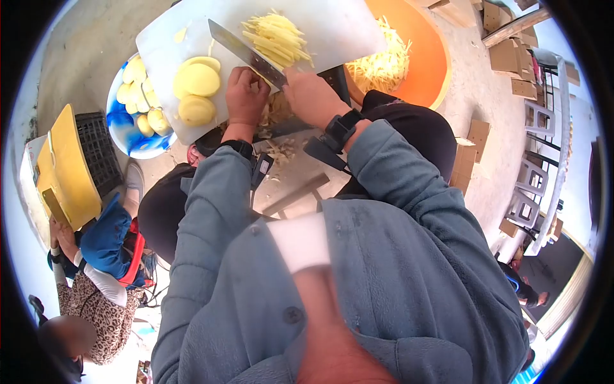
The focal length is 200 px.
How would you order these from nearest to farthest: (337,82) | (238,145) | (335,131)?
(335,131) < (238,145) < (337,82)

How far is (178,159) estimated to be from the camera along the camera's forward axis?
630mm

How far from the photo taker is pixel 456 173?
2.314 ft

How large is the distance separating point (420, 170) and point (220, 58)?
0.431 metres

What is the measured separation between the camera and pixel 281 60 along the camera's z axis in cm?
34.7

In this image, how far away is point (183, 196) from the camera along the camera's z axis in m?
0.267

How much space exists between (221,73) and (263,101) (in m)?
0.121

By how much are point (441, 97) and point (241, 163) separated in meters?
0.710

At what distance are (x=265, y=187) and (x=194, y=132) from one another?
1.298 ft

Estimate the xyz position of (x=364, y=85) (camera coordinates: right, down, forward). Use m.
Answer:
(0.227, -0.382, 0.646)

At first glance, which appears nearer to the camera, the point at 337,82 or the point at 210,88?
the point at 210,88

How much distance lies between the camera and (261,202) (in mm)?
751

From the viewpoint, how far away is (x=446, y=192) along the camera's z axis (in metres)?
0.213

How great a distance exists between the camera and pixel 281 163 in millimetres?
716

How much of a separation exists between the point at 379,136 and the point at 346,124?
4.9cm

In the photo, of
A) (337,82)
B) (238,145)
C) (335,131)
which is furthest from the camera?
(337,82)

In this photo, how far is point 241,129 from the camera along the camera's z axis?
0.335 m

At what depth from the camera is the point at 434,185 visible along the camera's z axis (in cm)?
22.7

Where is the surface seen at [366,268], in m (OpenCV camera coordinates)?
(0.053, 0.069, 0.150)

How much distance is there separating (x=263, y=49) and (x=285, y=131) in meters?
0.197

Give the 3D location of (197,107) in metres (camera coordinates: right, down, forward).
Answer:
(-0.221, -0.164, 0.341)

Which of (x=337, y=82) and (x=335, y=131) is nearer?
(x=335, y=131)
